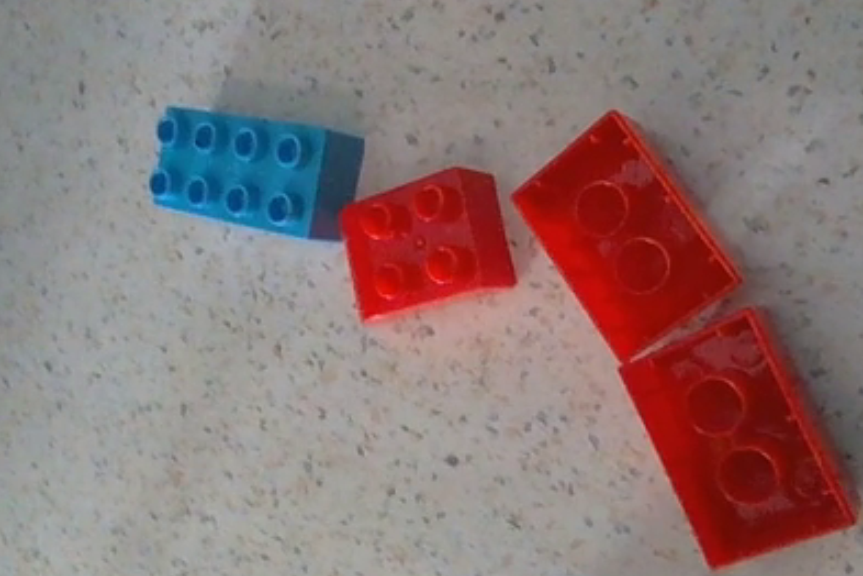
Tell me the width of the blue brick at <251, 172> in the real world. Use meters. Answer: About 0.031 meters, judging by the image.
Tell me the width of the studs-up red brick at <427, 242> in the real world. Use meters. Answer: About 0.043 meters, judging by the image.
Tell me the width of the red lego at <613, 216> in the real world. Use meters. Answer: About 0.032 meters, judging by the image.
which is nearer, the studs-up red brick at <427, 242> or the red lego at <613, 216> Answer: Looks like the red lego.
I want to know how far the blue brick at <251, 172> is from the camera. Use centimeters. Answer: About 24.8 centimeters from the camera.
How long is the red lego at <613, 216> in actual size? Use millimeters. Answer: My estimate is 47 millimeters.
